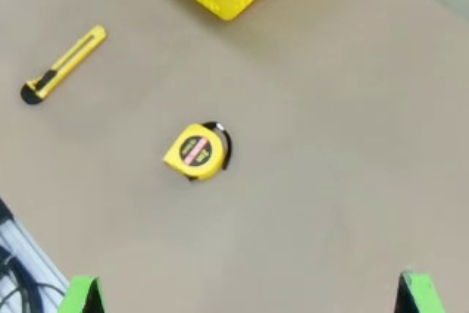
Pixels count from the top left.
### How wide is the tape measure at (x=202, y=152), for grasping purposes? I need it in centimeters. Tell me briefly.
Around 6.4 cm across.

### How far into the scene is the tape measure at (x=202, y=152), counting from the camera? I need it in centimeters. Tell me briefly.
Around 61.1 cm.

